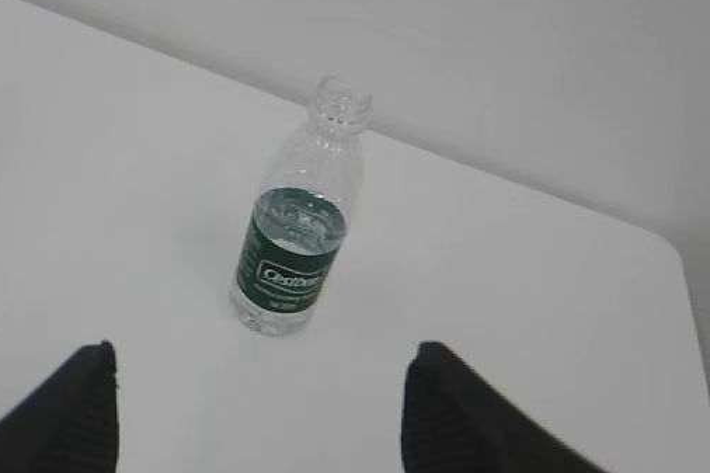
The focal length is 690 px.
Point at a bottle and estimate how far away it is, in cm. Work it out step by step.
Location: (299, 221)
Endpoints: (260, 191), (348, 223)
Size in pixels = √((348 − 260)² + (223 − 191)²) = 94 px
True size ≈ 5.4 cm
Distance = focal length × true size / size in pixels = 690 × 5.4 / 94 = 39.6 cm
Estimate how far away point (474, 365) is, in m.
0.468
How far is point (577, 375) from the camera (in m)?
0.481
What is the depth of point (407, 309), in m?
0.494
